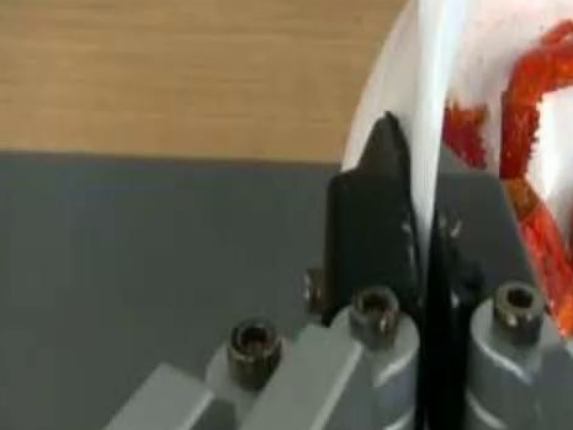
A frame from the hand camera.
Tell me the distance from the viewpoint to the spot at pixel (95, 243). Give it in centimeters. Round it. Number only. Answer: 49
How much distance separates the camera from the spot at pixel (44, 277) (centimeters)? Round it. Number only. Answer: 47
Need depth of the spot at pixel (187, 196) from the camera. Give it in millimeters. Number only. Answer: 515
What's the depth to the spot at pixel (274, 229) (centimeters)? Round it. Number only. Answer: 52
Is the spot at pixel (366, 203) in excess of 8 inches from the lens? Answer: no
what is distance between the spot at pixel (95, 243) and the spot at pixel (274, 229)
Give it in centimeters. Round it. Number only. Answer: 14
